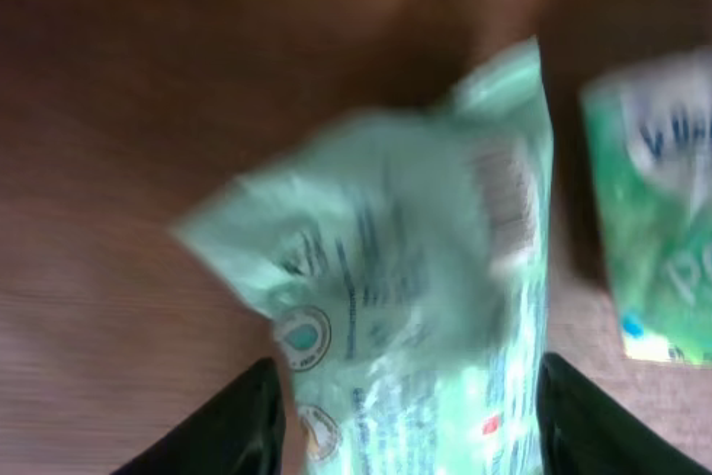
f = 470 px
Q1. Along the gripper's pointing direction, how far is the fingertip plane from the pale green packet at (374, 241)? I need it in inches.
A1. 0.5

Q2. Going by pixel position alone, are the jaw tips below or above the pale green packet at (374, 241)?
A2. below

